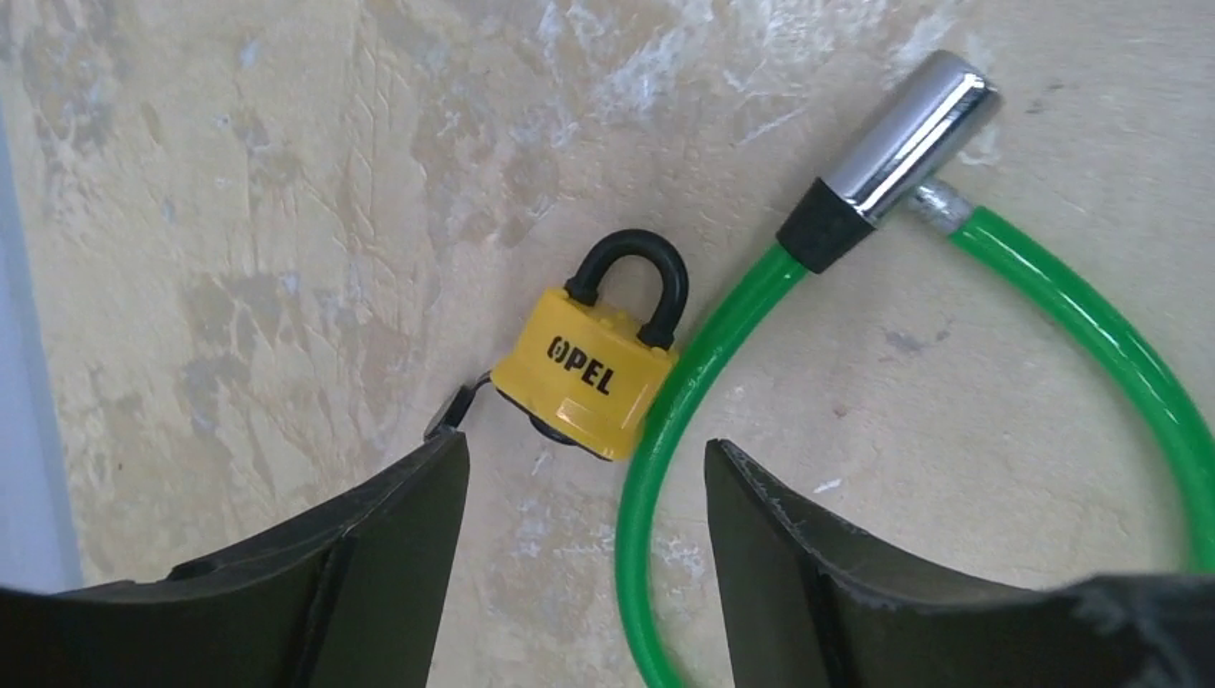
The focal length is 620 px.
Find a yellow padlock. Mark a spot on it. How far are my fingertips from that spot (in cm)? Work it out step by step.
Where the fingertips would meet: at (583, 450), depth ~ 14.8 cm
Yellow padlock: at (583, 369), depth ~ 17.7 cm
Ahead = object depth - fingertip depth = 17.7 - 14.8 = 2.9 cm
Right of the fingertips ~ -0.2 cm
Down from the fingertips ~ -1.9 cm
Straight-line distance = sqrt(ahead**2 + right**2 + down**2) = sqrt(2.9**2 + (-0.2)**2 + (-1.9)**2) = 3.5 cm
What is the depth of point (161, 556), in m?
0.289
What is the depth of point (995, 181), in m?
0.163
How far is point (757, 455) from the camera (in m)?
0.203
